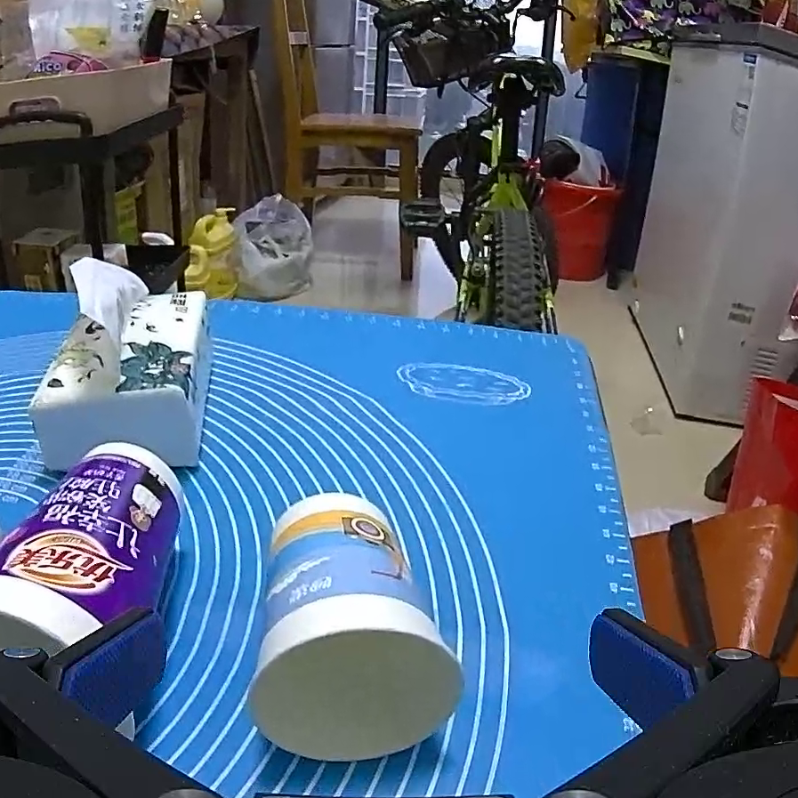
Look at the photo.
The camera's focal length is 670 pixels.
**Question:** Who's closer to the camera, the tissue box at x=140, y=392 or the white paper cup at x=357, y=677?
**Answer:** The white paper cup.

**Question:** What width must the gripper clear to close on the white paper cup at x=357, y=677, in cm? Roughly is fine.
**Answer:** 6 centimeters.

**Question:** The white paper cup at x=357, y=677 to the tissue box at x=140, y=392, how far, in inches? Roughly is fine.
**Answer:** 8 inches.

